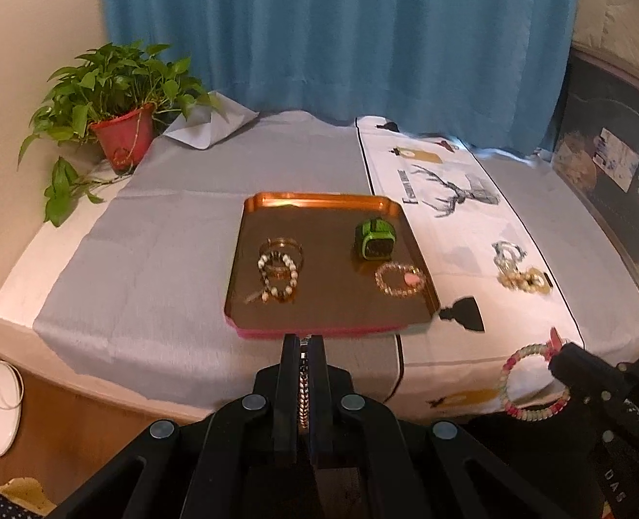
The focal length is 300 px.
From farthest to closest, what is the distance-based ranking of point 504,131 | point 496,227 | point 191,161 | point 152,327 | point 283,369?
point 504,131
point 191,161
point 496,227
point 152,327
point 283,369

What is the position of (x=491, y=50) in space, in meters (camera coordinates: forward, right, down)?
(0.510, 0.433, -0.518)

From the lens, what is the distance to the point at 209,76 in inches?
23.73

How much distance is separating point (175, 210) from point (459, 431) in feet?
1.66

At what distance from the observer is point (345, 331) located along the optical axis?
1.039ft

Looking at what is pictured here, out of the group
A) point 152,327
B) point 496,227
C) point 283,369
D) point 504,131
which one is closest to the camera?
point 283,369

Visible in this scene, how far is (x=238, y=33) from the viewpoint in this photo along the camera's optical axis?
562 mm

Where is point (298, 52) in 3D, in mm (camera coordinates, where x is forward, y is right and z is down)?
(629, -47, -532)

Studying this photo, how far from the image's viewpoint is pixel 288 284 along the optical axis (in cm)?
36.9

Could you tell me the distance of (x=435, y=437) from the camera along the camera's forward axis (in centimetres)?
6.2

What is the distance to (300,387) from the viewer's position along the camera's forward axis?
8.9cm

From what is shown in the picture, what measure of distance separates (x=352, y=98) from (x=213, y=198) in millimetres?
454

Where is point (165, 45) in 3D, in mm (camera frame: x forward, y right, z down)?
(414, -292, -423)

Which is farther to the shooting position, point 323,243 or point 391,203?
point 391,203

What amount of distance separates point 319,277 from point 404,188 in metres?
0.28

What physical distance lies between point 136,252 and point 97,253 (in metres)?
0.08

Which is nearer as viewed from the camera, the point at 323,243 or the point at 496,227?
the point at 323,243

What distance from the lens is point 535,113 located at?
0.62 meters

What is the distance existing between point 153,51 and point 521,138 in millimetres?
973

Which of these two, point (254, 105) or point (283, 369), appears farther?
point (254, 105)

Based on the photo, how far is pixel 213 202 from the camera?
1.575 feet

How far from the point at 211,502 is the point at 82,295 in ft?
1.41

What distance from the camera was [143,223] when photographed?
0.44 meters
